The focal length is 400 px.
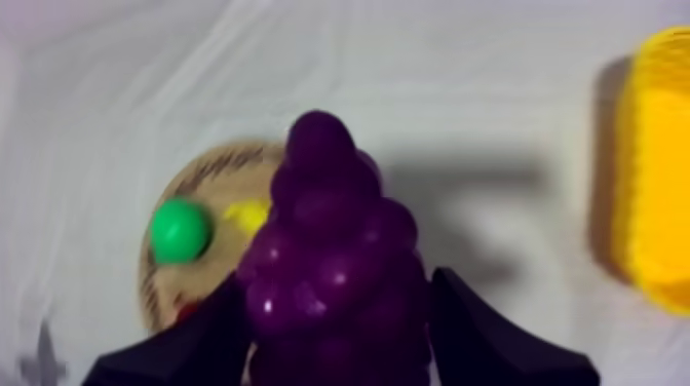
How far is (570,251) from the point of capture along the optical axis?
1.052 feet

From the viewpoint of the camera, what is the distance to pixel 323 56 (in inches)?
16.12

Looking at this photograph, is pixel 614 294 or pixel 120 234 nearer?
pixel 614 294

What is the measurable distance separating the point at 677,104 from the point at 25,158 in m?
0.988

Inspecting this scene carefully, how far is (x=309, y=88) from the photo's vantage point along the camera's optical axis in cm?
40.9

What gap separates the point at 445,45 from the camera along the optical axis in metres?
0.376

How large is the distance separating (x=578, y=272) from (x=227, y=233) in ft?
1.155

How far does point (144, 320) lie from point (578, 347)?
477 mm

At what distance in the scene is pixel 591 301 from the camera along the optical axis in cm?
30.8

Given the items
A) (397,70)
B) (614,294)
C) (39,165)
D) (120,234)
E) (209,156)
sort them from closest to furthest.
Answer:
(614,294) < (397,70) < (209,156) < (120,234) < (39,165)

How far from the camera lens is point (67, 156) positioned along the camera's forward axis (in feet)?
1.696

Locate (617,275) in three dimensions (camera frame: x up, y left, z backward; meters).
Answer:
(-0.074, -0.239, -0.304)

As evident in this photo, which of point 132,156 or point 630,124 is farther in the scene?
point 132,156

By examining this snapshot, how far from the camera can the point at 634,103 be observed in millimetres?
291

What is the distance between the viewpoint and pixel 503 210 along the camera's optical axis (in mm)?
342

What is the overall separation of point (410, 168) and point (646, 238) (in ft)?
0.785

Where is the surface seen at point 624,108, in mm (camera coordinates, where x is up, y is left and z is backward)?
(83, -256, -313)
